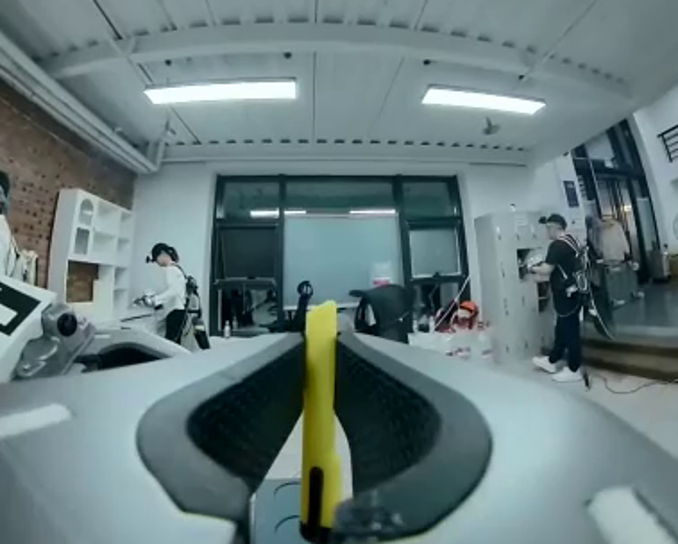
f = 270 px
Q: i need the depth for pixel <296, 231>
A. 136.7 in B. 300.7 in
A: A
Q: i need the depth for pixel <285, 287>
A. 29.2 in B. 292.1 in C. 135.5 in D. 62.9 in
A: C
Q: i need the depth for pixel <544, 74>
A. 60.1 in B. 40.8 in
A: A
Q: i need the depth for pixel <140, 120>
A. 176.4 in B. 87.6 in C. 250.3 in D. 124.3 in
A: B
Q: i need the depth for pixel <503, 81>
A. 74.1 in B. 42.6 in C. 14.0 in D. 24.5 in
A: A
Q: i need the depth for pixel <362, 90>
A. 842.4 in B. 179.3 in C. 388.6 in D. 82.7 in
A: D
